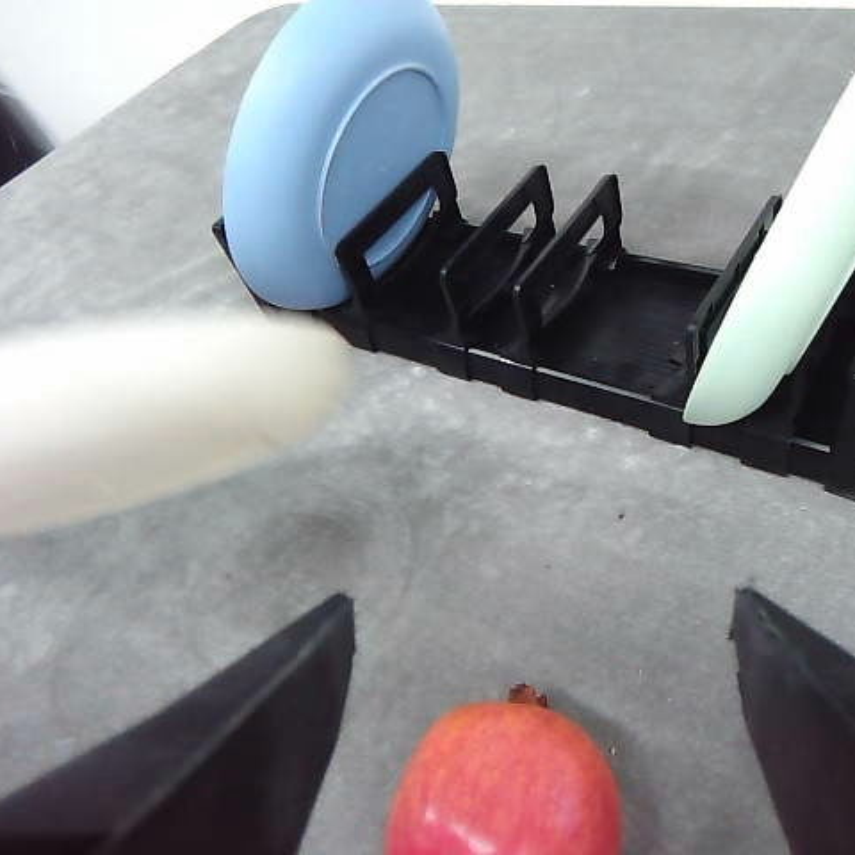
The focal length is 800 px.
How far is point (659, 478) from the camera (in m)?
0.39
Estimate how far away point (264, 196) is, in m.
0.39
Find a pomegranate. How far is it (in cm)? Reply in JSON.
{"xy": [504, 782], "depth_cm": 24.4}
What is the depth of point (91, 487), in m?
0.29
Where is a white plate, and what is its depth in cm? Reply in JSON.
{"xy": [134, 419], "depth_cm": 29.0}
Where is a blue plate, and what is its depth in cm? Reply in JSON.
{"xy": [339, 154], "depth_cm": 41.6}
